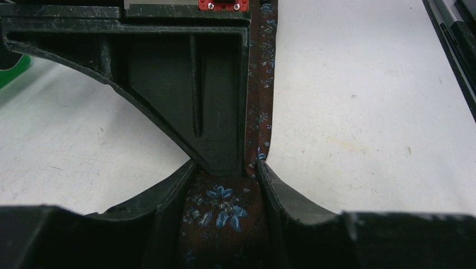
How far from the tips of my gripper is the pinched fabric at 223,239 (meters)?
0.049m, roughly.
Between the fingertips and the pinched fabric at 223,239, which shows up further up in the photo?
The fingertips are further up in the photo.
